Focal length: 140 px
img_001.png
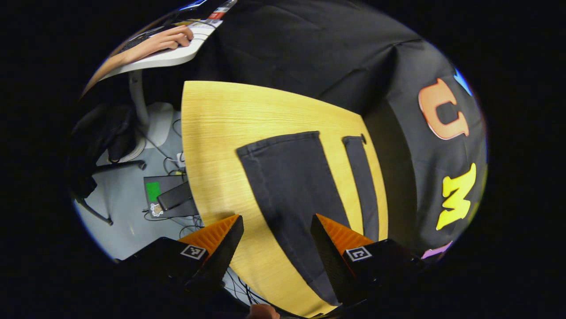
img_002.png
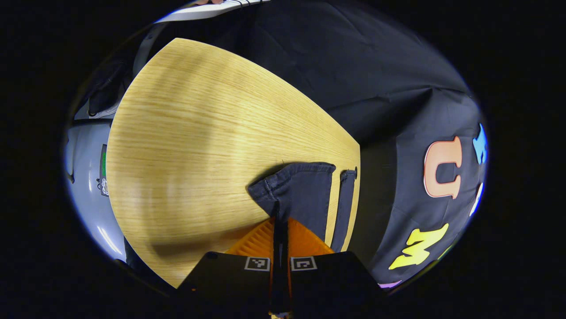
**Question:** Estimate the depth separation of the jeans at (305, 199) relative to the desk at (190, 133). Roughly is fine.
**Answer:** 4 inches

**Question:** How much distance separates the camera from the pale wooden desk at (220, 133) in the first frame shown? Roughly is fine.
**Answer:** 7 inches

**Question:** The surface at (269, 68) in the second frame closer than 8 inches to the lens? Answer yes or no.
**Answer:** No

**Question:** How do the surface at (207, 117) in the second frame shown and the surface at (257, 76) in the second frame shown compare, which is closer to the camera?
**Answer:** The surface at (207, 117) in the second frame shown

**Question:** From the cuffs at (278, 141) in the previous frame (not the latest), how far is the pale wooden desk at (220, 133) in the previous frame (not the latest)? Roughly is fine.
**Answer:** 4 inches

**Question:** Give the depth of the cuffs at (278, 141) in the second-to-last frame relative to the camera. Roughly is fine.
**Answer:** 9 inches

